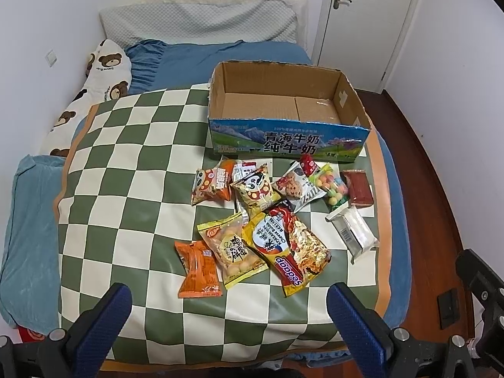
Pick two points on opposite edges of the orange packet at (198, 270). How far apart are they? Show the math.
True size ≈ 10.4 cm
Edge pixels: (196, 240), (200, 297)
Size in pixels = sqrt((200 - 196)^2 + (297 - 240)^2) = 57 px
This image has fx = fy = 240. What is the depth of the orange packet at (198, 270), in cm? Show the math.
Distance = focal length * true size / size in pixels = 240 * 10.4 / 57 = 43.8 cm
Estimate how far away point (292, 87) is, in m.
0.578
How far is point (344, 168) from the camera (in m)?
0.483
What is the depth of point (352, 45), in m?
1.506
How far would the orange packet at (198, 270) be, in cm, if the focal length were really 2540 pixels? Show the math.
Distance = focal length * true size / size in pixels = 2540 * 10.4 / 57 = 463.4 cm
